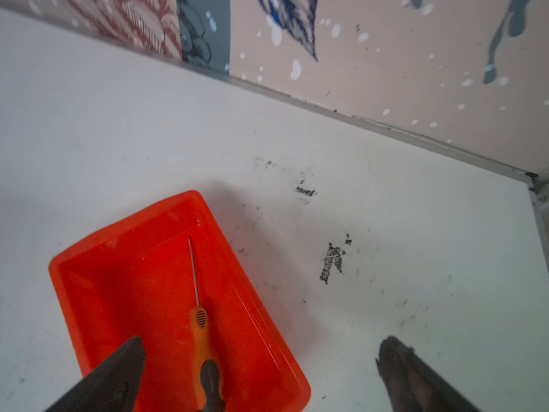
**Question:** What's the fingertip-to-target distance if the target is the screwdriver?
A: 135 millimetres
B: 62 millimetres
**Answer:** A

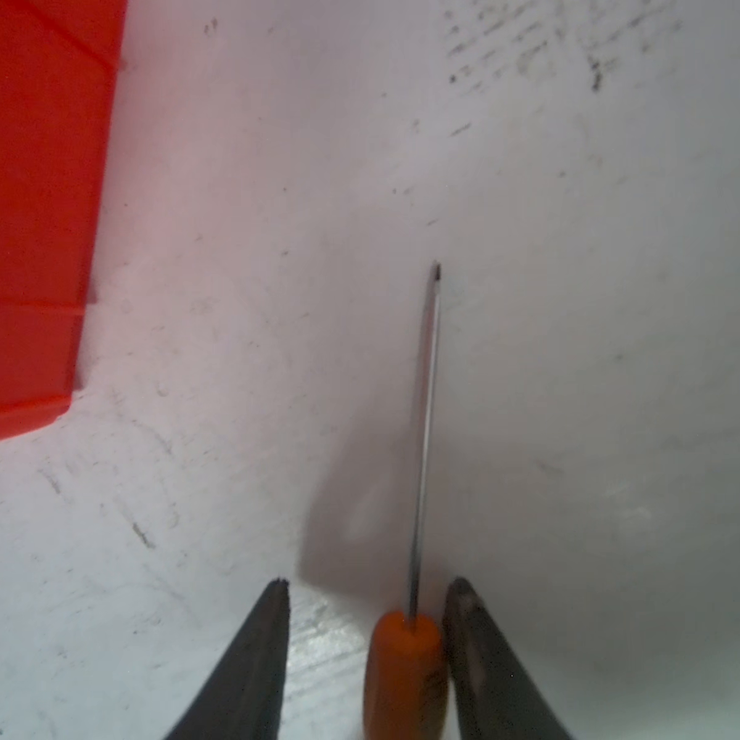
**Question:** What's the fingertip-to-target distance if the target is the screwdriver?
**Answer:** 19 millimetres

